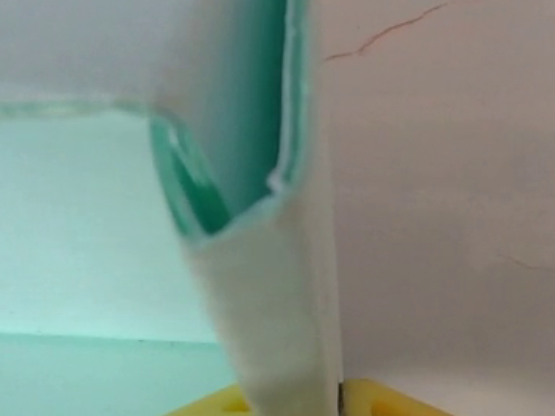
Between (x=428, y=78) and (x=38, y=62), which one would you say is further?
(x=428, y=78)

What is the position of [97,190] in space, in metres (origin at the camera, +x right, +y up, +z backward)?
(-0.027, 0.003, -0.094)

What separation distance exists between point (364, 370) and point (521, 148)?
0.210 feet

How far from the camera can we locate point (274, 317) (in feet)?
0.196

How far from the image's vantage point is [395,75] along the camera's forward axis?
0.154 metres

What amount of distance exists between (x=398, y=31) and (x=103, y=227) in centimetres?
9.4

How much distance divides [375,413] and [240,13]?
57 millimetres

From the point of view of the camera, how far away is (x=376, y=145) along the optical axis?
0.152 metres

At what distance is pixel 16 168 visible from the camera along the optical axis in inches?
3.63

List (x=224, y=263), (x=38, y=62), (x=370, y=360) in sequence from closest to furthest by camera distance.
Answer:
(x=224, y=263) → (x=38, y=62) → (x=370, y=360)

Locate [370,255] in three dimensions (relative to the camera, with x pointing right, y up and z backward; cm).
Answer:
(2.3, -1.1, -14.8)

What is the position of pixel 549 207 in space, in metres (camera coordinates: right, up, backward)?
(0.062, 0.000, -0.136)

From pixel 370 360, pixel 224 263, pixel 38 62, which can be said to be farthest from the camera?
pixel 370 360

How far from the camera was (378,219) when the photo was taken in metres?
0.149

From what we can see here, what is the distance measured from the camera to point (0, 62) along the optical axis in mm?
80

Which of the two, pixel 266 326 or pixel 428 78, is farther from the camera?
pixel 428 78

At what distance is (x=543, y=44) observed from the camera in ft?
0.467

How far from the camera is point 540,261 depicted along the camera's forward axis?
13.5 centimetres

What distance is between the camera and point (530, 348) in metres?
0.132

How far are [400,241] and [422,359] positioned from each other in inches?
1.10

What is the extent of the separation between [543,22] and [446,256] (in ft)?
0.202

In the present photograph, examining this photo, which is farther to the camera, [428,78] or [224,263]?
[428,78]
